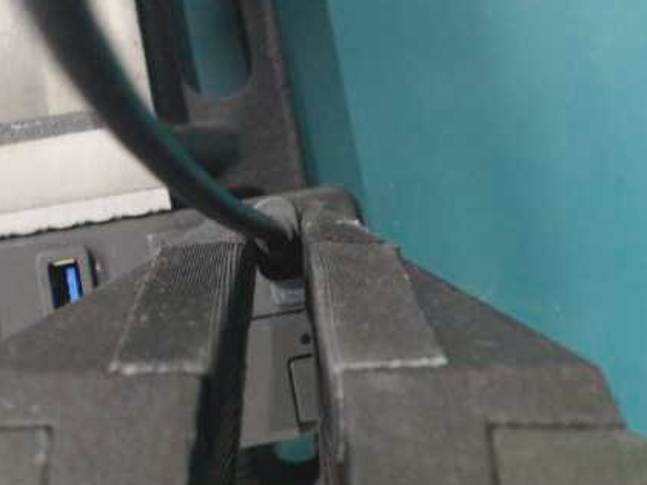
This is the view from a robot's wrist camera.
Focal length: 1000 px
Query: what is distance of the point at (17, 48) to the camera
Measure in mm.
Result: About 211 mm.
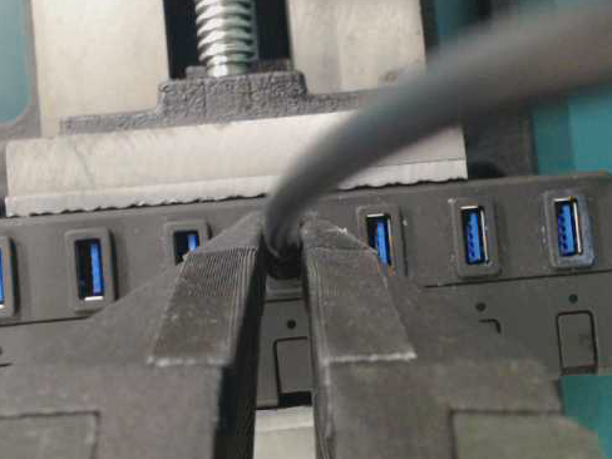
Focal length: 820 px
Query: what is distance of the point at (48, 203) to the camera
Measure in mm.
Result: About 175 mm.
